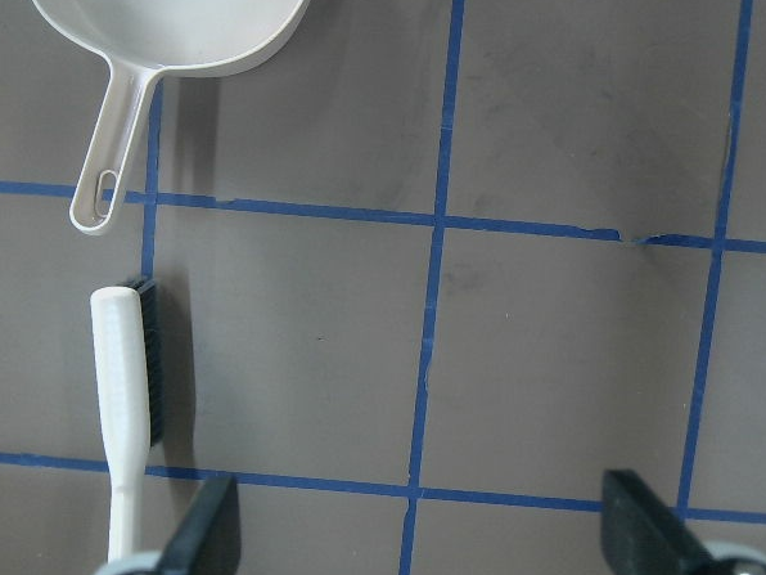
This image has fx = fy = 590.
Relative to where the gripper currently aims, the dustpan handle lies 19 cm to the left and 14 cm up.
Depth-wise, along the approach, the dustpan handle lies in front of the fingers by 28 cm.
